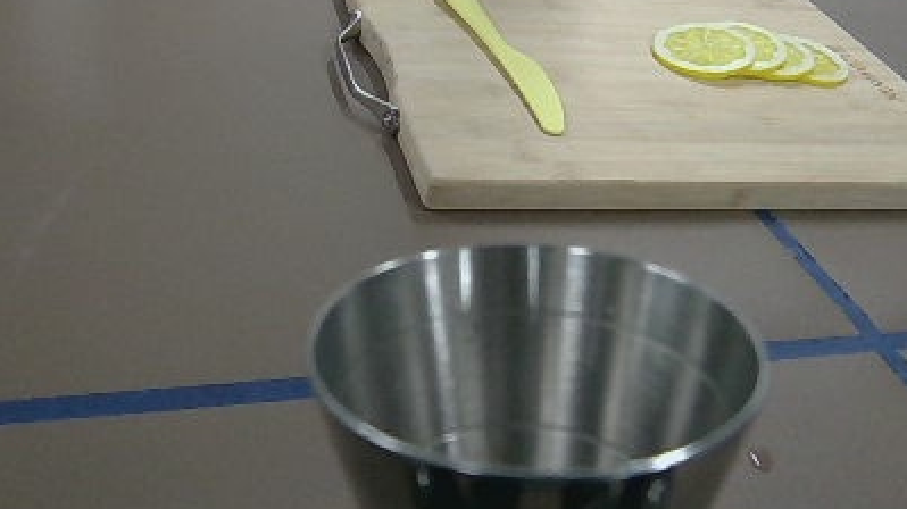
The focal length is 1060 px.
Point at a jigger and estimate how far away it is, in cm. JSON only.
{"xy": [537, 405], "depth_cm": 14.3}
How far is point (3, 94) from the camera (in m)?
0.495
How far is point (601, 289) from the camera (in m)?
0.142
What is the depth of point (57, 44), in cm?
54.3
